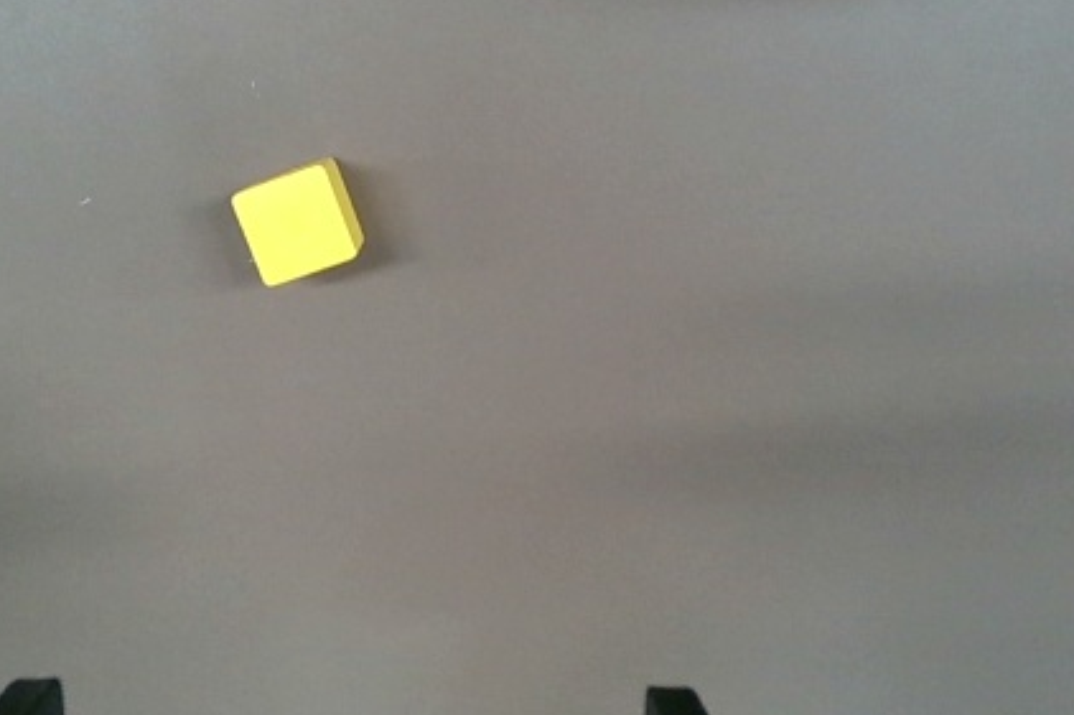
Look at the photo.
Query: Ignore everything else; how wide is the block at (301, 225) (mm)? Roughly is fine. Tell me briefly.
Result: Around 57 millimetres, I'd say.
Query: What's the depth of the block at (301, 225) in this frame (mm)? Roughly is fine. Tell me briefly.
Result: Approximately 487 millimetres.
